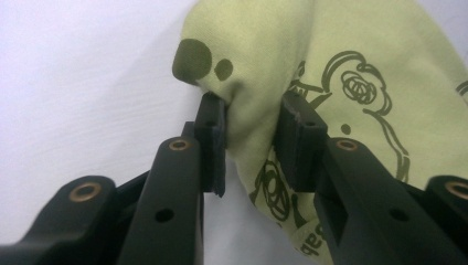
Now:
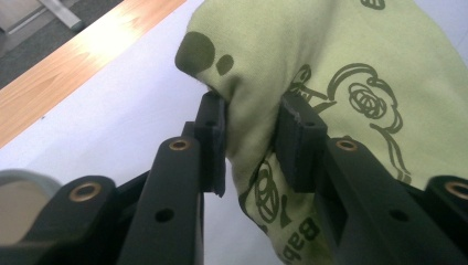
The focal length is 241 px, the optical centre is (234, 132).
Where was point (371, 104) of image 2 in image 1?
moved
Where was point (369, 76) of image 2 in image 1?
moved
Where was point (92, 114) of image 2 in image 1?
out of view
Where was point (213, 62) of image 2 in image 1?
moved
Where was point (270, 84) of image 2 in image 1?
moved
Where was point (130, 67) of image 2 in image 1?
out of view
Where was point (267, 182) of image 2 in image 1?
moved
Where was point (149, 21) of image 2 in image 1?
out of view
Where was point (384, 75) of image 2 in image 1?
moved
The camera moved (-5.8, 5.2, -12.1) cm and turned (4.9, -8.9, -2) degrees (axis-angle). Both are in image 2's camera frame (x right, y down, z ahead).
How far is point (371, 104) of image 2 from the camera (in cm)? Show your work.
In image 1: it moved, so can't triangulate
Depth ≈ 10.2 cm
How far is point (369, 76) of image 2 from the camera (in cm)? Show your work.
In image 1: it moved, so can't triangulate
Depth ≈ 10.5 cm
